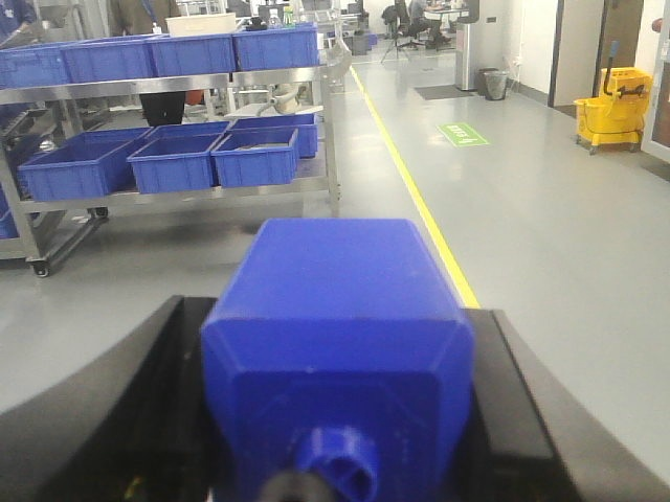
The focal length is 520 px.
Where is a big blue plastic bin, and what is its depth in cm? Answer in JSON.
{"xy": [199, 54], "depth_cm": 204.3}
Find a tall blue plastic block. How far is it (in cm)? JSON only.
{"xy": [338, 342], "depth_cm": 7.4}
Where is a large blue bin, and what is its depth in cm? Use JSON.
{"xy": [310, 145], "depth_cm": 248.9}
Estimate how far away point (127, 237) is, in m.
2.640
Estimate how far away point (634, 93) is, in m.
3.189
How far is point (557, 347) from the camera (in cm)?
165.5
